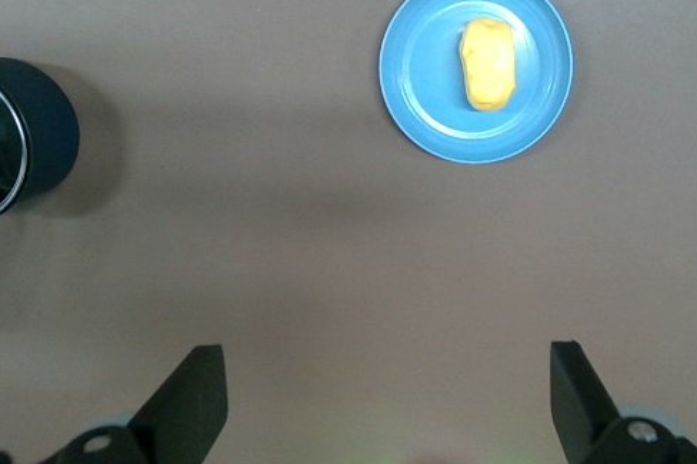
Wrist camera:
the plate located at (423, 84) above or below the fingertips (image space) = above
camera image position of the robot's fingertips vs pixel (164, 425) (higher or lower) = higher
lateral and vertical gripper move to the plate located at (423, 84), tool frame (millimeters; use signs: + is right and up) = (14, 80)
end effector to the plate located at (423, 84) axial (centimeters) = 43.1
